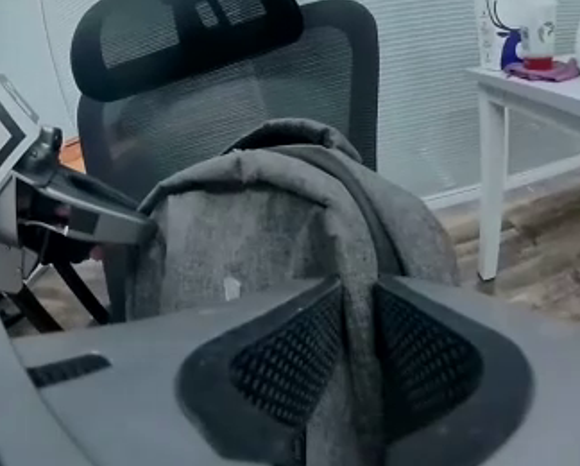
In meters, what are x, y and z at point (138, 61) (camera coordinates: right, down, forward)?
(-0.238, -0.229, 0.337)

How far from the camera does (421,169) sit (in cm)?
114.2

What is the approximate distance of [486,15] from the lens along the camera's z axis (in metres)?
0.360

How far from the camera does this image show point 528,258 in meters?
0.796

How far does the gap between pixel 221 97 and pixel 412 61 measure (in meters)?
0.915

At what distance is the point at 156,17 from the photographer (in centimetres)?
29.9

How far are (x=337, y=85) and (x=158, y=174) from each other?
30.9 cm

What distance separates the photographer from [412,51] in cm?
82.8

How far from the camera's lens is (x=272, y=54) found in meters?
0.316

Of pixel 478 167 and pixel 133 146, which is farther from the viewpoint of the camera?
pixel 478 167

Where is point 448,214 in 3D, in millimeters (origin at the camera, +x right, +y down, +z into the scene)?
(760, -59, 1172)

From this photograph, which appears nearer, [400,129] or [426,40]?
[426,40]

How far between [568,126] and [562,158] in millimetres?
1318

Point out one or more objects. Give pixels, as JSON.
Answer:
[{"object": "bag", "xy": [260, 219]}]

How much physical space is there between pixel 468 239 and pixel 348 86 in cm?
99.7

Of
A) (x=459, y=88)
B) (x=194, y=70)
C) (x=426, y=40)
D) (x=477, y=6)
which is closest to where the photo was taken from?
(x=194, y=70)

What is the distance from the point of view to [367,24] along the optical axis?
26.6cm

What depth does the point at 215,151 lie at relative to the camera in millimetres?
385
